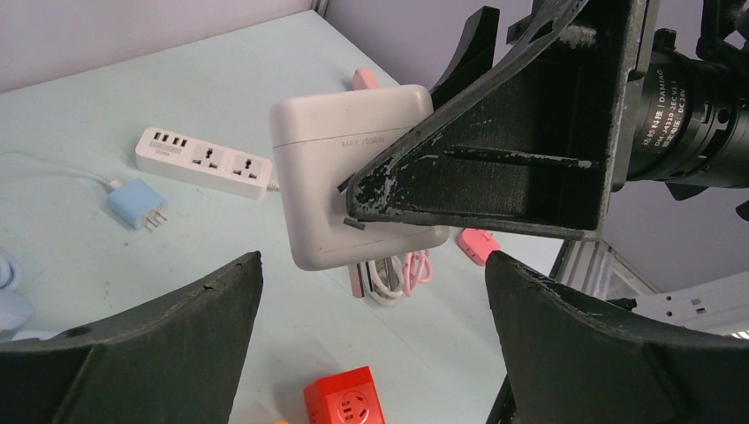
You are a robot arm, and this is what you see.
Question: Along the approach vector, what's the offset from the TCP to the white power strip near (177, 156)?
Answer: 10.7 inches

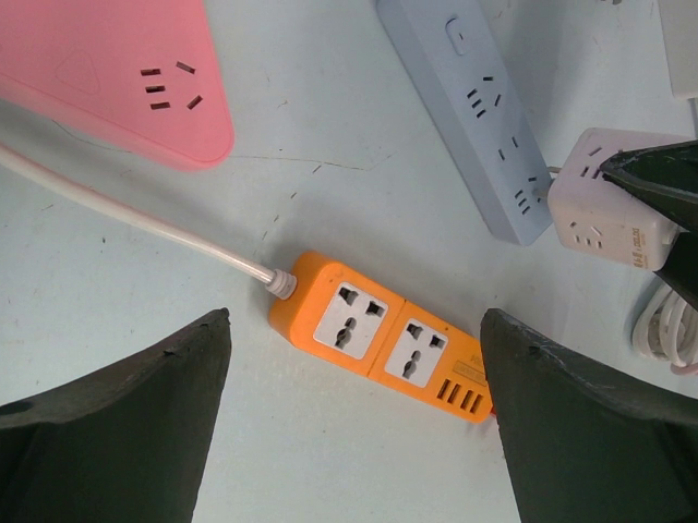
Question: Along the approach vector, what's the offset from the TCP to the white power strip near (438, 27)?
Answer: 6.8 inches

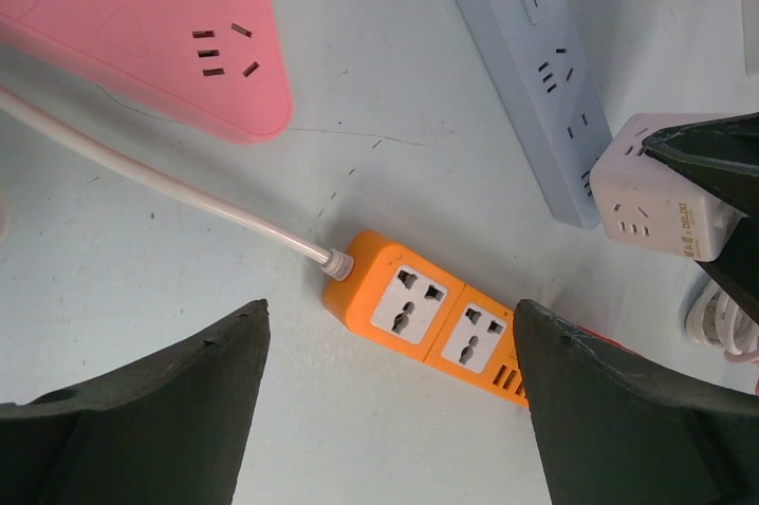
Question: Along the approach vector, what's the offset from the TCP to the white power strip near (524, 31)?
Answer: 6.0 inches

